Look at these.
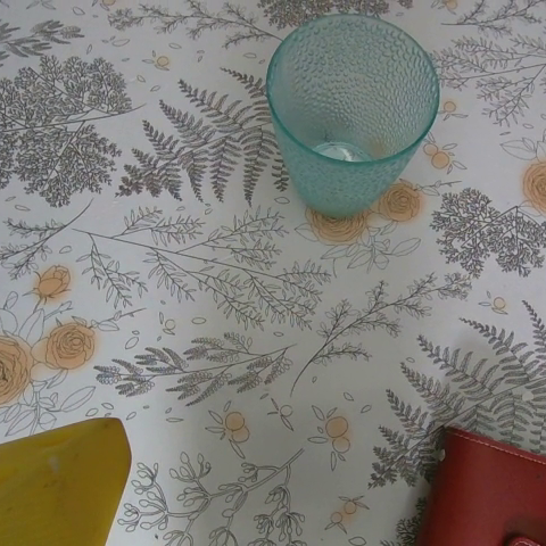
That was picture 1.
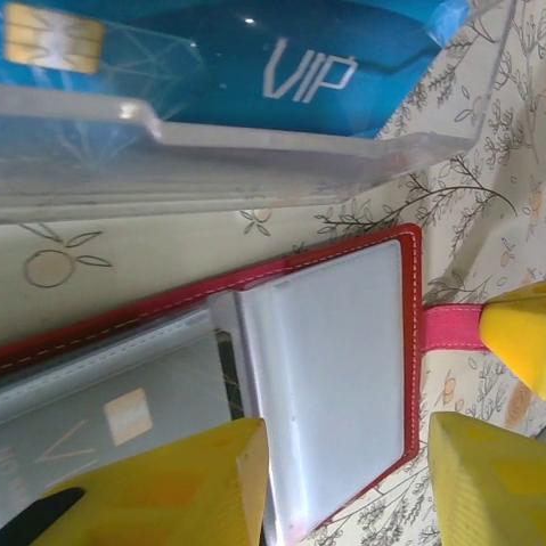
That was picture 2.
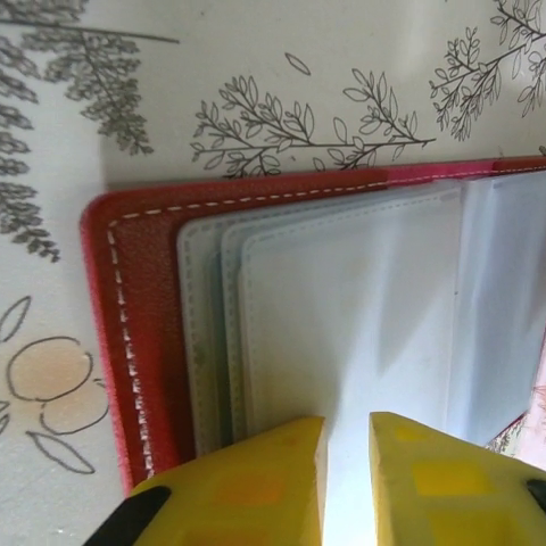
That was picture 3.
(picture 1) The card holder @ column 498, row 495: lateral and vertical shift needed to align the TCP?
Right by 81 millimeters, then down by 134 millimeters.

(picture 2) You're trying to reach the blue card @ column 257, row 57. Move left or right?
Left.

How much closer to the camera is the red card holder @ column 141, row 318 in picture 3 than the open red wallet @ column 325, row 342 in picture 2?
74 millimeters.

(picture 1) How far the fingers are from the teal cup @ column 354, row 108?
About 213 millimeters.

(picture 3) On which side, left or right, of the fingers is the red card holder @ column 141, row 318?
Left.

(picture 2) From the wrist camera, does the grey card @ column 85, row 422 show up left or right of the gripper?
Left.

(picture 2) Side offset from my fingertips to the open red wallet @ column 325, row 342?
Left by 7 millimeters.

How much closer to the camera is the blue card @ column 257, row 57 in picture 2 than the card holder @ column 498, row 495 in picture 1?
154 millimeters.

